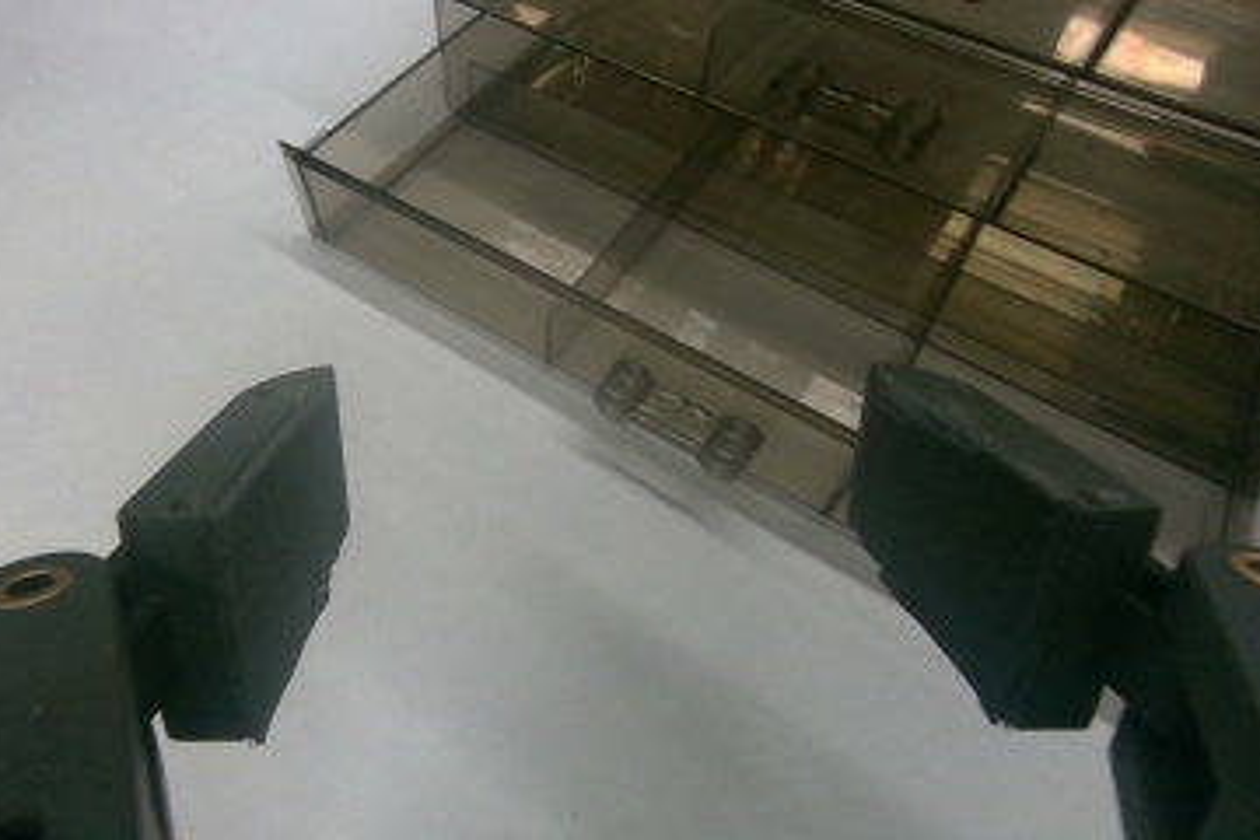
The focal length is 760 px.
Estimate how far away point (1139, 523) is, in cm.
7.0
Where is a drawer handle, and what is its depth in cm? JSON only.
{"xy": [719, 439], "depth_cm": 15.1}
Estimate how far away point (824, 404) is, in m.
0.177
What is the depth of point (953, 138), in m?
0.153
